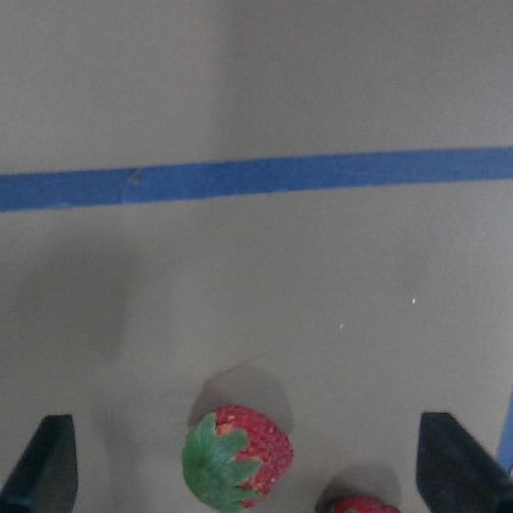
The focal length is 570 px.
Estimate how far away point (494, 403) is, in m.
0.211
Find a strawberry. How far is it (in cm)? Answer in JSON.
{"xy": [236, 454], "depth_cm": 16.5}
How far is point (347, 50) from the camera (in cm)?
15.2
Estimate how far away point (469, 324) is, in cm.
19.5
